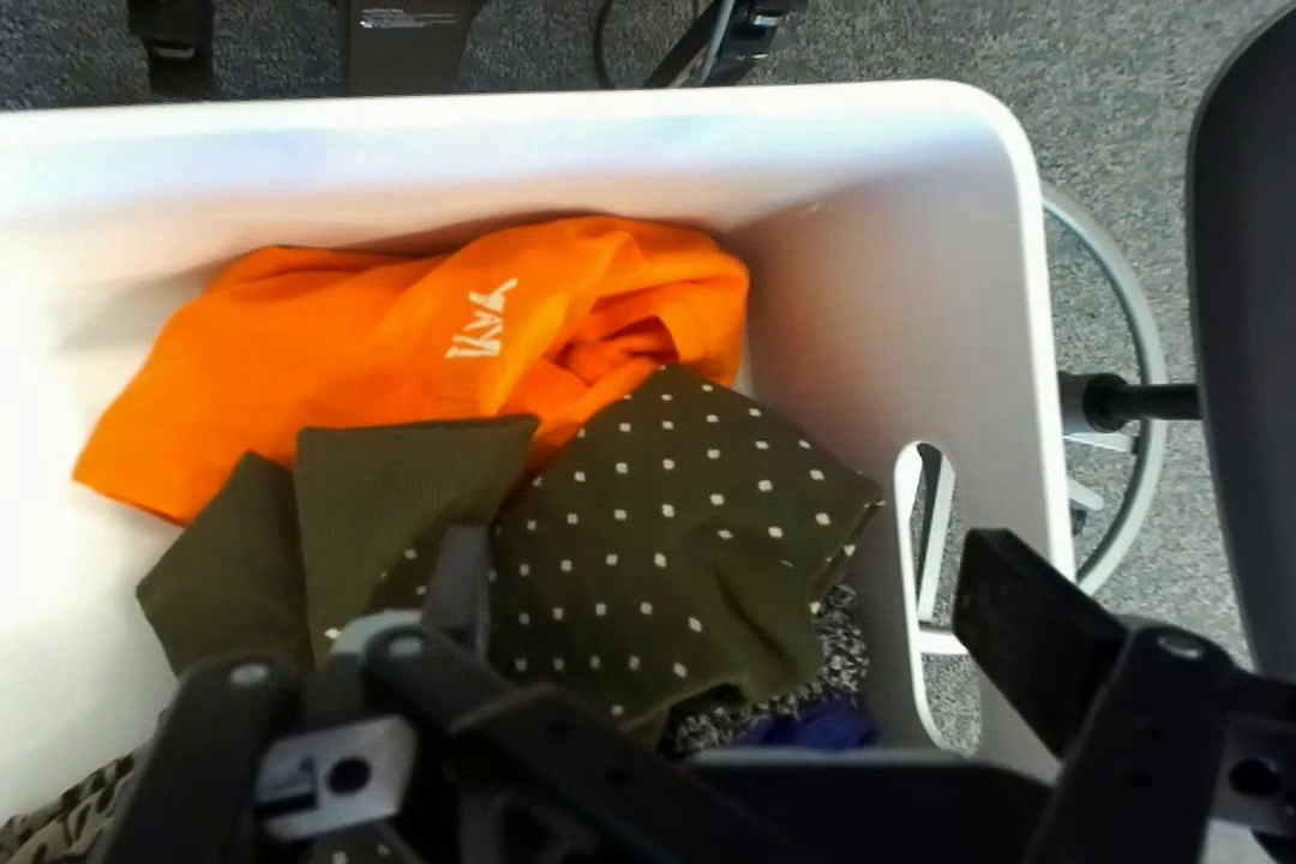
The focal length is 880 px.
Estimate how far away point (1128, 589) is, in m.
1.235
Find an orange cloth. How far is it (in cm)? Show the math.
Pixel: (353, 347)
Edge pixels: (107, 408), (748, 287)
Apparent size = √((748 − 107)² + (408 − 287)²) = 652 px
Physical size ≈ 22.2 cm
Depth = focal length × physical size ÷ apparent size = 880 × 22.2 ÷ 652 = 30.0 cm
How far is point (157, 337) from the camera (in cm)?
32.5
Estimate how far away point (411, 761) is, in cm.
11.2
